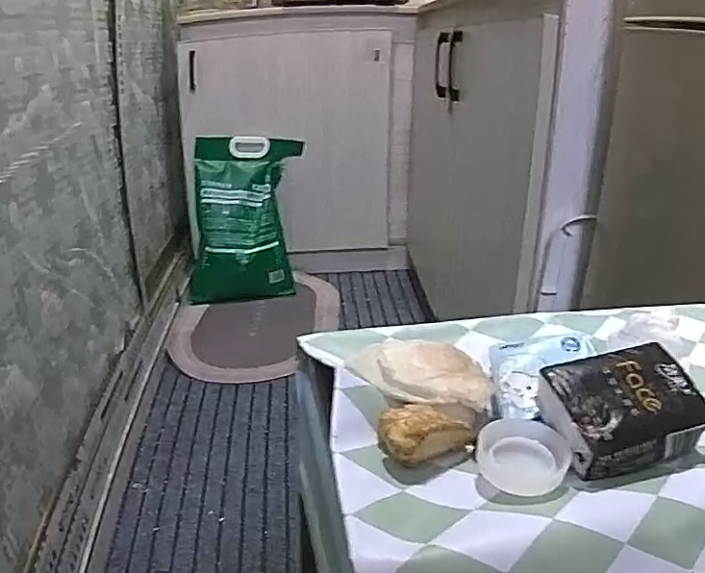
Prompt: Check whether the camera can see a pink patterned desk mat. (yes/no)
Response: no

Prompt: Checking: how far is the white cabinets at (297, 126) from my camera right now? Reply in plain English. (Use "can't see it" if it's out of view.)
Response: In this image, the depth of the white cabinets at (297, 126) is roughly 58.2 in.

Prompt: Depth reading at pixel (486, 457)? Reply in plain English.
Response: Along the camera's viewing axis, pixel (486, 457) is 9.4 in out.

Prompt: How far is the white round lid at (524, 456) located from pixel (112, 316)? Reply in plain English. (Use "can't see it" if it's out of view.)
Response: Taking depth into account, the white round lid at (524, 456) and pixel (112, 316) are 34.6 in apart.

